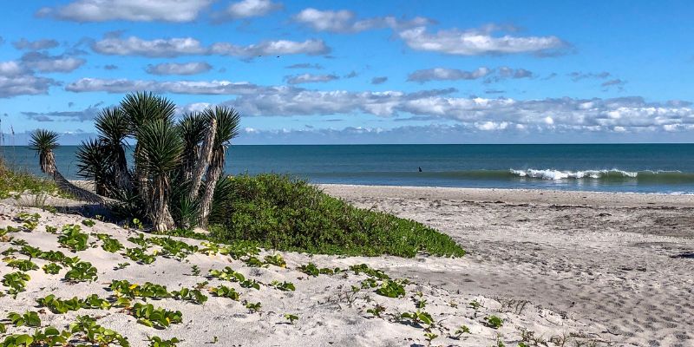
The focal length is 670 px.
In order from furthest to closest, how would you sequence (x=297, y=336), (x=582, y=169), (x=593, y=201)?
(x=582, y=169) → (x=593, y=201) → (x=297, y=336)

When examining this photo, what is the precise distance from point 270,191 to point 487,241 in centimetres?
487

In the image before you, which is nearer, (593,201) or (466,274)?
(466,274)

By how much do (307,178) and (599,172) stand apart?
45.0 meters

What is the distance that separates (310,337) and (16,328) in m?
2.50

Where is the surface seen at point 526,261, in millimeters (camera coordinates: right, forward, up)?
(3216, 12023, -1581)

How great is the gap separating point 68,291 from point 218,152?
579 cm

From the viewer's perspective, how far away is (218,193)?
13.0 metres

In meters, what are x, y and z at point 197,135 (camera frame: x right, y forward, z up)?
(-2.86, 12.81, 0.72)

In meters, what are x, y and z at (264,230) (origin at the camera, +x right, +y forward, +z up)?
(-1.42, 11.48, -0.97)

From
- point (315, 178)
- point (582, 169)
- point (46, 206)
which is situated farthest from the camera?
point (582, 169)

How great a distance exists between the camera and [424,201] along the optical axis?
24828 millimetres

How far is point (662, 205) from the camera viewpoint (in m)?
25.5

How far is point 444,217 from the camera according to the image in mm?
20078

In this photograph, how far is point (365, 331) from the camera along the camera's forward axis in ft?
20.7

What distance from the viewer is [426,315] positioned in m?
6.73

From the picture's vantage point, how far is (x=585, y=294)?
31.4 ft

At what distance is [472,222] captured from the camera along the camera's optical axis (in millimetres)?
19109

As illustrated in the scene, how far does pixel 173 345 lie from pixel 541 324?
4.21 m

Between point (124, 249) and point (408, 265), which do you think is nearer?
point (124, 249)

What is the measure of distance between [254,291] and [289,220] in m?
4.59

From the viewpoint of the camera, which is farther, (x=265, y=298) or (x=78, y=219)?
(x=78, y=219)

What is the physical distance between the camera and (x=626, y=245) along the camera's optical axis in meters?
15.1
